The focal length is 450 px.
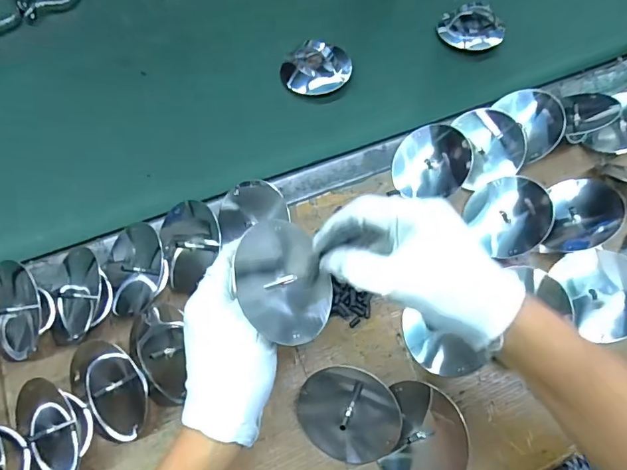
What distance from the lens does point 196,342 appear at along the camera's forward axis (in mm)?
283

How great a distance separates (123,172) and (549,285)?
17.07 inches

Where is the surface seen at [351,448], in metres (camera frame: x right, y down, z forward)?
(0.030, 0.173, 0.360)

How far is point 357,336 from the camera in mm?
413

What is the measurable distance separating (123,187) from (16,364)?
193 mm

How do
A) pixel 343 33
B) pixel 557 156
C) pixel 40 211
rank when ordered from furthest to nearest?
pixel 343 33 → pixel 557 156 → pixel 40 211

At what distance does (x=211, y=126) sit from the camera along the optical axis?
52.8 cm

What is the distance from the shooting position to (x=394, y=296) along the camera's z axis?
0.28 metres

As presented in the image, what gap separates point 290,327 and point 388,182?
0.24m

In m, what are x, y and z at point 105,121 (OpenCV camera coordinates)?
(-0.228, -0.124, 0.488)

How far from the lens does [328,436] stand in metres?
0.37

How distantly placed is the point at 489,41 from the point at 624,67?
174mm

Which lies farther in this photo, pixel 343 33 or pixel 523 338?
pixel 343 33

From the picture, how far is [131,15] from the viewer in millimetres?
563

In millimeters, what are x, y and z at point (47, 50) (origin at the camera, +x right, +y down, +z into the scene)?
(-315, -218, 527)

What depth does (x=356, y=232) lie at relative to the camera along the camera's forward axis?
0.931 feet

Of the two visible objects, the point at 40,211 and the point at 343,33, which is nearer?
the point at 40,211

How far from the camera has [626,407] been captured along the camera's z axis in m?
0.27

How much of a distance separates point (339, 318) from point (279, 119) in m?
0.27

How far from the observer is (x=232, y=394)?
272mm

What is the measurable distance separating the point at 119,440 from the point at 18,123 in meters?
0.35

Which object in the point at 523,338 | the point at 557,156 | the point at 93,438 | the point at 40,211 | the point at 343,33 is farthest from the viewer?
the point at 343,33

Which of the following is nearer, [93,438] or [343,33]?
[93,438]
